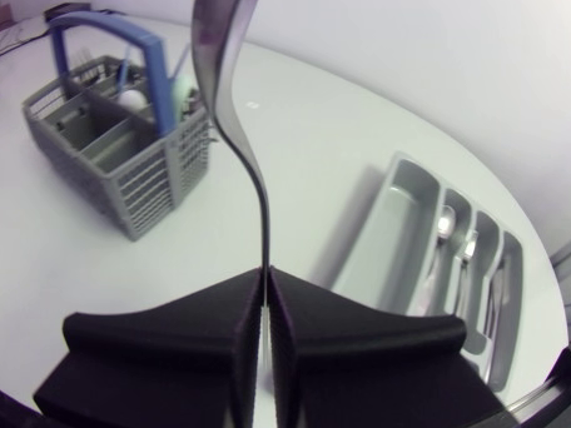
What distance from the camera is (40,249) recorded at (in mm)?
248

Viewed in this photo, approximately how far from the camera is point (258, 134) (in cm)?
43.6

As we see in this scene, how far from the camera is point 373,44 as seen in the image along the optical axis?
549 mm

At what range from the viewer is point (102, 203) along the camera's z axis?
0.248 m

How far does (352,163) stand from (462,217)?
199mm

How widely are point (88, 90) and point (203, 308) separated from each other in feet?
1.061

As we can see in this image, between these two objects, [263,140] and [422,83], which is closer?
[263,140]

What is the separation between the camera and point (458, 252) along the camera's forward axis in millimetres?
345

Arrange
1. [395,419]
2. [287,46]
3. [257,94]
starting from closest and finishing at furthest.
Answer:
1. [395,419]
2. [257,94]
3. [287,46]

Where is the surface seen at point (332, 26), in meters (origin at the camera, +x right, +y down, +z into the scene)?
(0.117, -0.435, 0.556)

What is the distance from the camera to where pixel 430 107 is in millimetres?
594

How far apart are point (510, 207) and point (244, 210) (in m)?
0.584

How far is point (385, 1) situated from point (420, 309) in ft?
1.953

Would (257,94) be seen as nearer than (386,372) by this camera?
No

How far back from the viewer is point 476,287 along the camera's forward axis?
13.39 inches

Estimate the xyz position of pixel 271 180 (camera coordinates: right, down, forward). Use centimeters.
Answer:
(-1.9, -4.5, 38.5)

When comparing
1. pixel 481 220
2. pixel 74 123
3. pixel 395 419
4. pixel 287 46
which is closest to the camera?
pixel 395 419

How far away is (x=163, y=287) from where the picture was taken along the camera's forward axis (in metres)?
0.271

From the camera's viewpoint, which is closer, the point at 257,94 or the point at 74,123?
the point at 74,123

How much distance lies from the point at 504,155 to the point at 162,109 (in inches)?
30.23

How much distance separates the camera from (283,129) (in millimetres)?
457

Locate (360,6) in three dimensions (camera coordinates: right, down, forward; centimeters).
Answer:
(17.4, -45.6, 49.5)

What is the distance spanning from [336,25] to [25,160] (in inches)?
27.12
